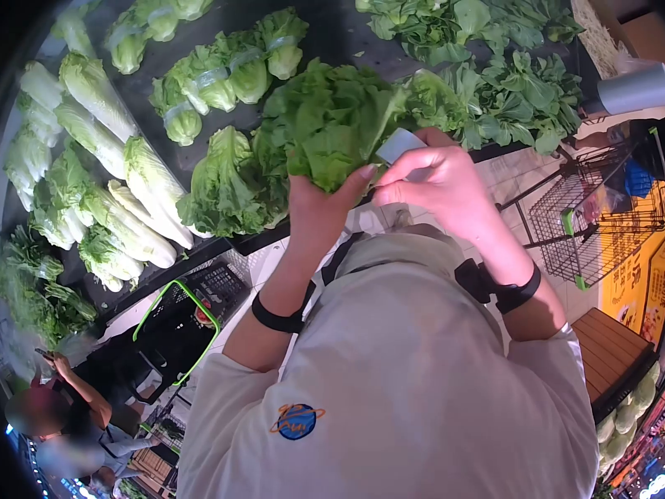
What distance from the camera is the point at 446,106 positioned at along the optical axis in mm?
408

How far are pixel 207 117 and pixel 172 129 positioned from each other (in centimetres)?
9.3

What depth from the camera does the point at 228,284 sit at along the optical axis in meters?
1.46

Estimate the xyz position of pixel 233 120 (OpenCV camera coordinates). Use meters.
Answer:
(-0.229, -0.293, 0.498)

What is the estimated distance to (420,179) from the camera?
0.24 meters

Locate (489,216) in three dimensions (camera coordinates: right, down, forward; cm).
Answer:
(14.2, -3.2, 20.1)

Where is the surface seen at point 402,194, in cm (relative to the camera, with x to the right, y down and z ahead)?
(6.7, -5.4, 24.1)

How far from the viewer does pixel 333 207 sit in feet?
0.93

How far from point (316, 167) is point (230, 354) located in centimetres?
28.0

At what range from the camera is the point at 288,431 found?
0.18 meters

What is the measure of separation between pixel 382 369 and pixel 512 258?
17.2cm

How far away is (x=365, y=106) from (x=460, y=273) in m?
0.23

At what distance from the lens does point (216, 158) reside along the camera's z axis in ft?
1.47

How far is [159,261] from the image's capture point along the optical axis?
0.69 m

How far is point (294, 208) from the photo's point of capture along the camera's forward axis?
295mm

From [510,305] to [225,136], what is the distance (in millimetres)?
567

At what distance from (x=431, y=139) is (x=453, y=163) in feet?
0.18

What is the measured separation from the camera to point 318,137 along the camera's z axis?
0.762 ft
